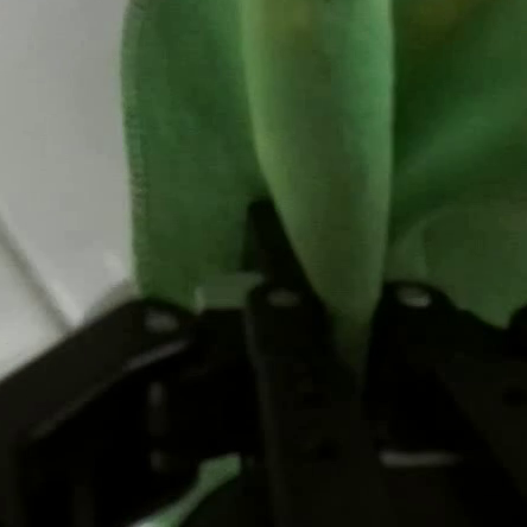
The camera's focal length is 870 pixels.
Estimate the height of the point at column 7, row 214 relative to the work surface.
0.0 cm
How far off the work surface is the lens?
16.1 cm
